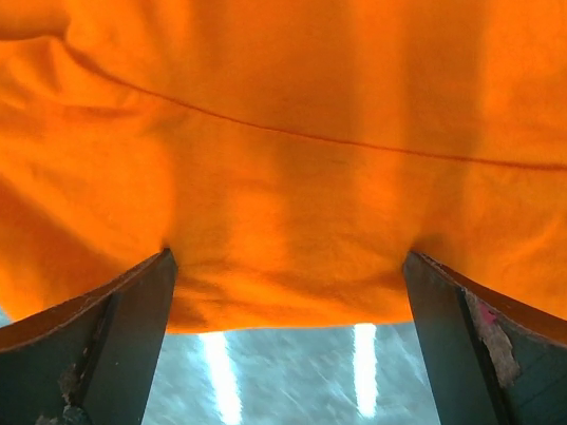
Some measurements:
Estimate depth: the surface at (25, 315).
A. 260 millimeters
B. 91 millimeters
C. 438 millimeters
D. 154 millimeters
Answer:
D
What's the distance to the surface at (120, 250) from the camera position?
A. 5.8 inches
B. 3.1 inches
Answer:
A
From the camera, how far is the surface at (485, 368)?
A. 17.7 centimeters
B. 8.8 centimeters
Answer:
B
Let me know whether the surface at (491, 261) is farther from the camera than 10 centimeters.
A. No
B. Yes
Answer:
B
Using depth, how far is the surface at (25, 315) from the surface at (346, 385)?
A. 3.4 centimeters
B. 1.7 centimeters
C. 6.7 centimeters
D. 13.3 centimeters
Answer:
D
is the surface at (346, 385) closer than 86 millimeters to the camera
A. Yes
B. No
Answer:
B
